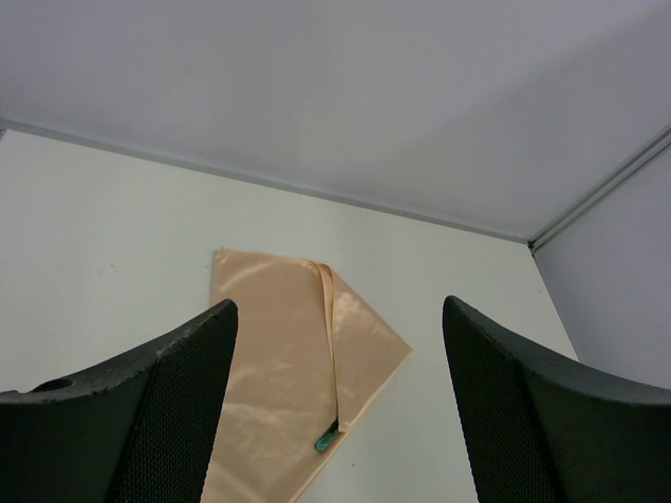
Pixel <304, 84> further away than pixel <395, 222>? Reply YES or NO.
NO
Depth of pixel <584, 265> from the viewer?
37.8in
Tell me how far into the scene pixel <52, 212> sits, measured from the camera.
23.5in
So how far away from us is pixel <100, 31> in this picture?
22.6in
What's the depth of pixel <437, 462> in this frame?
23.9in
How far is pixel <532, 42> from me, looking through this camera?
25.2in
